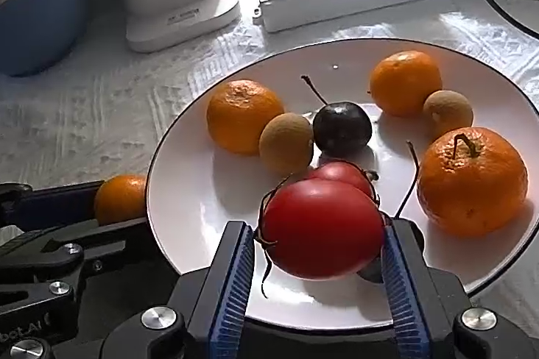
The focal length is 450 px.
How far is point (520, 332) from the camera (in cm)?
7.2
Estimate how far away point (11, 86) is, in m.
0.351
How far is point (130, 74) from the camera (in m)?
0.329
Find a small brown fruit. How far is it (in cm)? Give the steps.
Position in the image: (287, 139)
Edge pixels: (258, 144), (313, 144)
Size in pixels = 313 − 258 = 55 px
Physical size ≈ 2.5 cm
Distance from the camera = focal length × physical size ÷ size in pixels = 450 × 2.5 ÷ 55 = 20.5 cm
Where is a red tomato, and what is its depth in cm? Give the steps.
Position in the image: (324, 229)
Edge pixels: (260, 229), (383, 229)
Size in pixels = 383 − 260 = 123 px
Physical size ≈ 3.2 cm
Distance from the camera = focal length × physical size ÷ size in pixels = 450 × 3.2 ÷ 123 = 11.7 cm
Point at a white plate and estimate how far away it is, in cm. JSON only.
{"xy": [202, 185], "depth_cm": 21.0}
